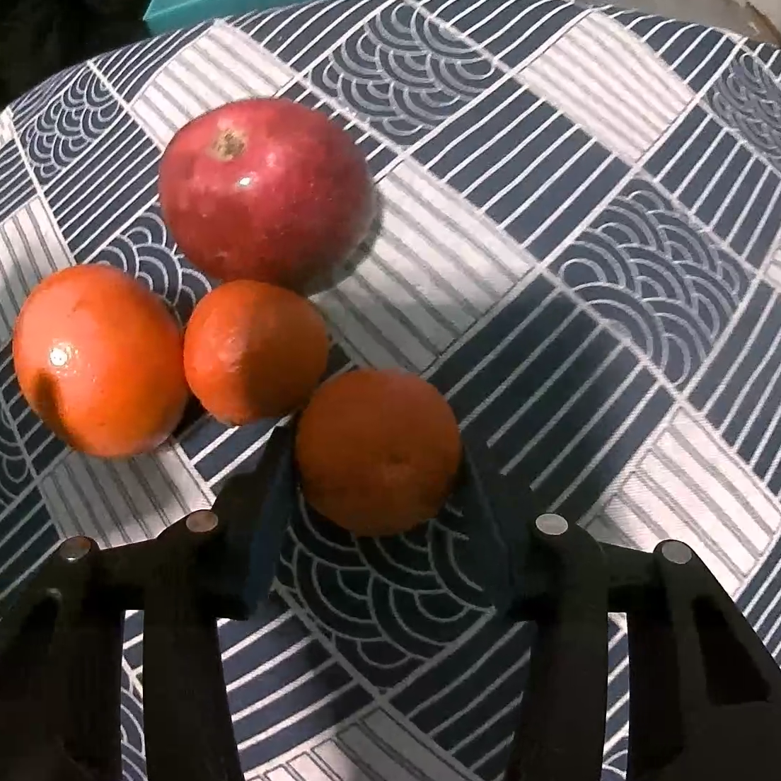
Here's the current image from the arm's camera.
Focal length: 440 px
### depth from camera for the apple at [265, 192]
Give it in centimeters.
11.7 cm

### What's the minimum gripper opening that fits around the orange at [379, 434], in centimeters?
4.0 cm

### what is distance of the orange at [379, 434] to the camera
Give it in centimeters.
9.9 cm

